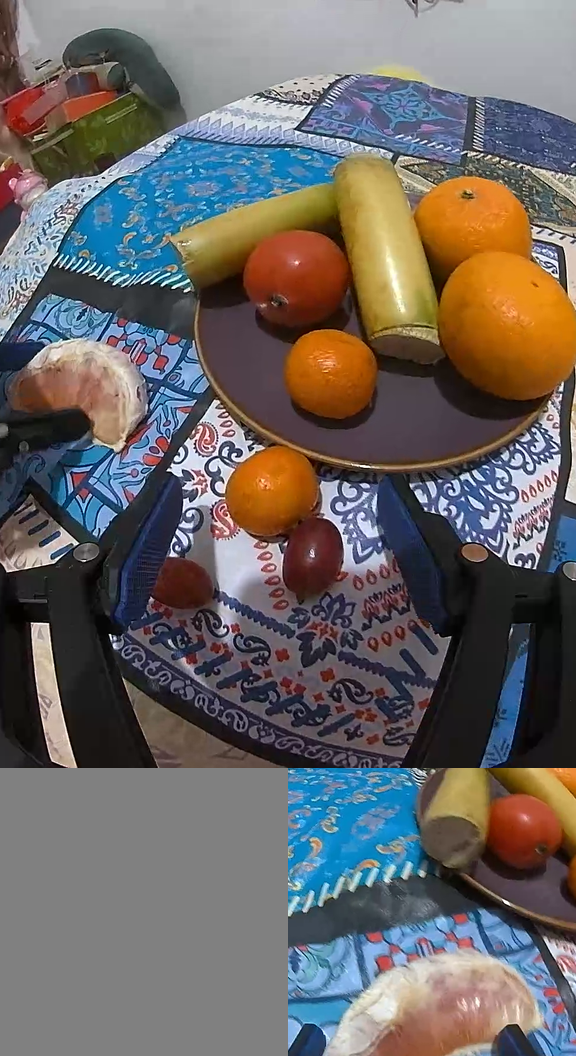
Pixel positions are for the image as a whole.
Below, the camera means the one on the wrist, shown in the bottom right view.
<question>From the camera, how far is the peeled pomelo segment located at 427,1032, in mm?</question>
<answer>In this image, the depth of the peeled pomelo segment located at 427,1032 is roughly 110 mm.</answer>
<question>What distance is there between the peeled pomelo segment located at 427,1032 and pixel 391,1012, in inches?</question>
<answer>The actual distance between the peeled pomelo segment located at 427,1032 and pixel 391,1012 is close to 0.7 in.</answer>
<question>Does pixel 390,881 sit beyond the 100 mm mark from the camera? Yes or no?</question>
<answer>yes</answer>
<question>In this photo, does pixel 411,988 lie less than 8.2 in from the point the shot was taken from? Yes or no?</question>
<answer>yes</answer>
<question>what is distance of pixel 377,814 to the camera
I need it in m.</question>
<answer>In camera coordinates, pixel 377,814 has a depth of 0.204 m.</answer>
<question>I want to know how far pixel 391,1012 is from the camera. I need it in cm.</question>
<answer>The distance from the camera to pixel 391,1012 is 10.8 cm.</answer>
